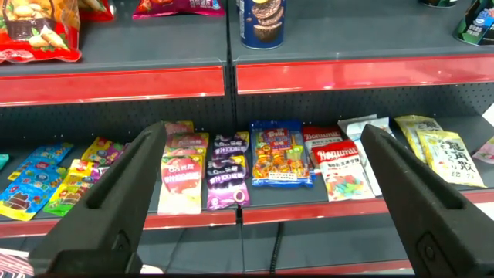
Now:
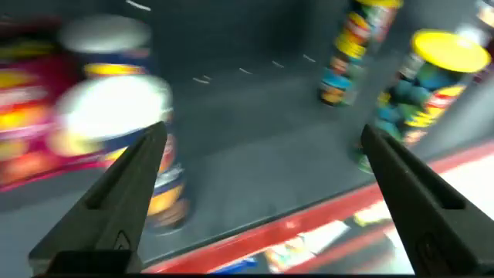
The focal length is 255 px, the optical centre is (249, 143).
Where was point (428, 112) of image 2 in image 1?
out of view
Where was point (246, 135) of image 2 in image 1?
[338, 12]
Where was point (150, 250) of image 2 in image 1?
[242, 53]
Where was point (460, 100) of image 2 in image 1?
out of view
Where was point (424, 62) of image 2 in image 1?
out of view
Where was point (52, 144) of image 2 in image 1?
out of view
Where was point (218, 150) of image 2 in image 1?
[309, 16]
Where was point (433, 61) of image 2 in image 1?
out of view
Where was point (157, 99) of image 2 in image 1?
out of view
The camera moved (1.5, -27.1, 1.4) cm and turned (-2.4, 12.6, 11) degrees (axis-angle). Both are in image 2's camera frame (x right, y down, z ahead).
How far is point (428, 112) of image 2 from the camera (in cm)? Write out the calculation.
Match in image 1: out of view, so can't triangulate
Estimated depth ~ 31.5 cm
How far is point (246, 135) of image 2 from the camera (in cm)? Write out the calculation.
Match in image 1: (338, 12)
Lens distortion: small
With the camera's turn undone = (338, 12) rotated by (2.4, -12.6, -11) degrees = (254, -5)
Shift in y = -5 - 135 = -140 px
Pixels from centre = -5 - 143 = -148 px
Depth = (focal length * move down - pixels from centre * move ahead) / shift = (255 * (-27.1) - (-148) * 1.4) / (-140) = (-6910.5 - (-207.2)) / (-140) = -6703.3 / (-140) = 47.9 cm
